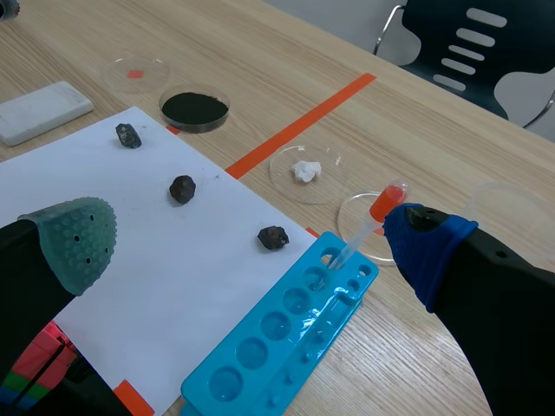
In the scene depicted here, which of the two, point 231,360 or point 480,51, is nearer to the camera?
point 231,360

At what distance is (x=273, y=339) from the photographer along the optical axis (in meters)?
0.235

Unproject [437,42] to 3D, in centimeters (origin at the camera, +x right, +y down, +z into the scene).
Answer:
(48.9, -51.8, 106.3)

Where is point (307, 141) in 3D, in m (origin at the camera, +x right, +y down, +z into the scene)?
(0.031, -0.082, 0.434)

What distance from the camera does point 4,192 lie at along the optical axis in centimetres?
32.9

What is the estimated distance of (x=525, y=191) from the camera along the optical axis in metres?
0.431

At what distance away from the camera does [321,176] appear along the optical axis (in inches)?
15.77

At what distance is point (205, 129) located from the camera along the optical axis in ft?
1.378

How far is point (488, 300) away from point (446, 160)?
0.418 metres

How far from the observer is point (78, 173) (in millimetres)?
356

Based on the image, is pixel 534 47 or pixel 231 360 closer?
pixel 231 360

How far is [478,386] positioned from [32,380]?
1.113ft

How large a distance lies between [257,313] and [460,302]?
0.171m

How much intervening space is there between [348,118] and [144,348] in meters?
0.374

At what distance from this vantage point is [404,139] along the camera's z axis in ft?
1.515

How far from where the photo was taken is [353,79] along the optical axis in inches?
21.26

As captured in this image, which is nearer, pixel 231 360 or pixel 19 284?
pixel 19 284

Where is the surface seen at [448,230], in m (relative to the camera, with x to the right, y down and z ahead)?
(0.042, 0.006, 0.086)

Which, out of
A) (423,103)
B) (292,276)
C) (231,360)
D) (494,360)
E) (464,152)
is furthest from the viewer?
(423,103)

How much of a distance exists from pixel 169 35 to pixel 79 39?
133 mm

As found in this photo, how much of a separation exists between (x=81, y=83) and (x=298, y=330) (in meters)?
0.431

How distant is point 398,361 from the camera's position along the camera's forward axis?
28.1 centimetres

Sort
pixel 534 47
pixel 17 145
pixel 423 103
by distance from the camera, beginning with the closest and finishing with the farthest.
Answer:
1. pixel 17 145
2. pixel 423 103
3. pixel 534 47
